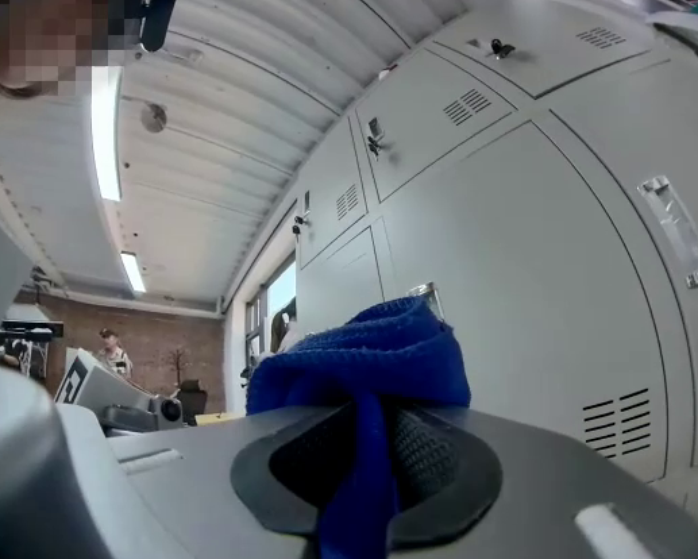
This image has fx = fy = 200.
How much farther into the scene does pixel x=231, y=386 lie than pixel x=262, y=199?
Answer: 4.0ft
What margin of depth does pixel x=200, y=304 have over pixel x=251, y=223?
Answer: 5.4ft
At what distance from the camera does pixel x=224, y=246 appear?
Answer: 8.9ft
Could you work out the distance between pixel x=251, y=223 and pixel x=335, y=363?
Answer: 8.9ft
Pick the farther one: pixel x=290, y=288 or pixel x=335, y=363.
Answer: pixel x=290, y=288
